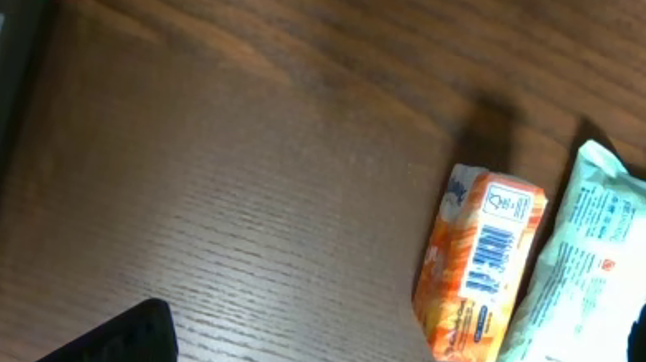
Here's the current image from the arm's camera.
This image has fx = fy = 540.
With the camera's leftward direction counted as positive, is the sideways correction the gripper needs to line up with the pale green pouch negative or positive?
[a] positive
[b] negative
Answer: b
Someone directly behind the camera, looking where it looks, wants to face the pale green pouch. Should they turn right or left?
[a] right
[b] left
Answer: a
